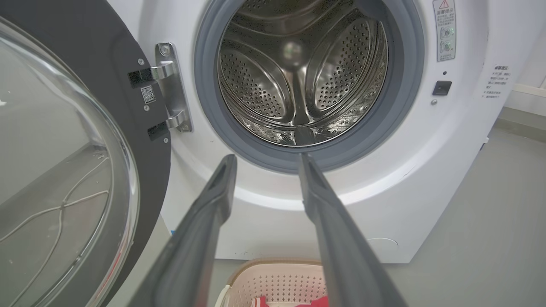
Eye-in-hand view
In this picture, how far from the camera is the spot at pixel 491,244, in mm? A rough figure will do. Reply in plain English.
Seen from the camera, the spot at pixel 491,244 lies at a depth of 592 mm.
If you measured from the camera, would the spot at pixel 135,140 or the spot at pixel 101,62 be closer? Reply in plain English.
In the comparison between the spot at pixel 135,140 and the spot at pixel 101,62, the closer to the camera is the spot at pixel 101,62.
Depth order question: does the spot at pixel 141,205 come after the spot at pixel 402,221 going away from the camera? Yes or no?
no
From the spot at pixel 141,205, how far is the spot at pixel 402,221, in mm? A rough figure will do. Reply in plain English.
The spot at pixel 141,205 and the spot at pixel 402,221 sit about 498 mm from each other.
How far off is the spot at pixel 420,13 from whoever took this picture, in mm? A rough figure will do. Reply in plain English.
The spot at pixel 420,13 appears at a camera distance of 268 mm.
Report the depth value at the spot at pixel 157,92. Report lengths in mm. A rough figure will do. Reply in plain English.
The scene depth at the spot at pixel 157,92 is 291 mm.
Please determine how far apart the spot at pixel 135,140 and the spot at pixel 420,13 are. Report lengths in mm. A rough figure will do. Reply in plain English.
The actual distance between the spot at pixel 135,140 and the spot at pixel 420,13 is close to 409 mm.
